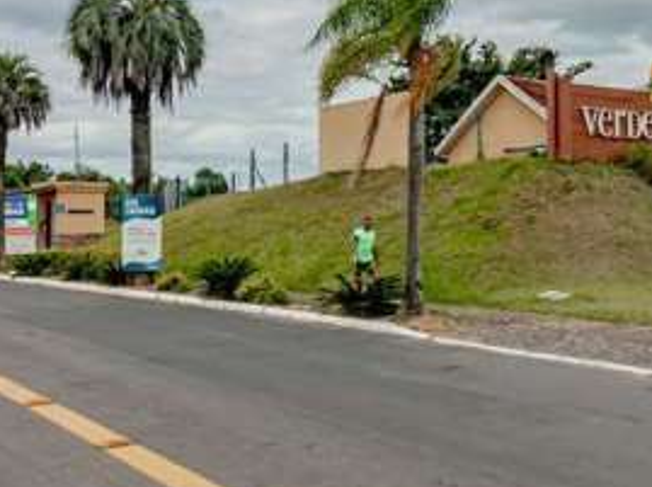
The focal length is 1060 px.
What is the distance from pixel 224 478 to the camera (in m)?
6.34

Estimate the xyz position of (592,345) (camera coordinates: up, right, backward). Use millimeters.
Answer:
(-1300, 3405, -13301)

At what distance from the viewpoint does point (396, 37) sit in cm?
1706

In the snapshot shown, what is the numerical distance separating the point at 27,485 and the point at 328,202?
93.1 ft

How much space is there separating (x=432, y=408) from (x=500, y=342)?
18.0 ft

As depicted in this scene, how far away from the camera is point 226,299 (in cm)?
2190

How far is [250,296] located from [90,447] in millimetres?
13910

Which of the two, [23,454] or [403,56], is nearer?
[23,454]

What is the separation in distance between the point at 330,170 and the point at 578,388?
2909cm

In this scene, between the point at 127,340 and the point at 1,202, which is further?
the point at 1,202

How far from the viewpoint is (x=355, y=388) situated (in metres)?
9.93

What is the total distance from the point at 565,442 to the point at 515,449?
463 mm

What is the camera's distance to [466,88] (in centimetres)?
5408

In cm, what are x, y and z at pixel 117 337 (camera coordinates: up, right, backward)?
(-128, -281, -1479)

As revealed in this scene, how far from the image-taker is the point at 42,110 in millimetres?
47094

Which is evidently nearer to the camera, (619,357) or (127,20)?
(619,357)

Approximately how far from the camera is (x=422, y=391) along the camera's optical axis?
9.82m

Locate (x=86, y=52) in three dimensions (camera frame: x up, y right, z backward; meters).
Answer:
(5.90, -7.32, -33.16)

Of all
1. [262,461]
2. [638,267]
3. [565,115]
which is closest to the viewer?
[262,461]

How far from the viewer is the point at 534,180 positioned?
28398 millimetres

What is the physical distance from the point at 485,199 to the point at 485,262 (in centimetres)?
400

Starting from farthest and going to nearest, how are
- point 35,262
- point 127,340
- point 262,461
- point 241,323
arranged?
point 35,262, point 241,323, point 127,340, point 262,461

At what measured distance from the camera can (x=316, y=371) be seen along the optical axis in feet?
36.6
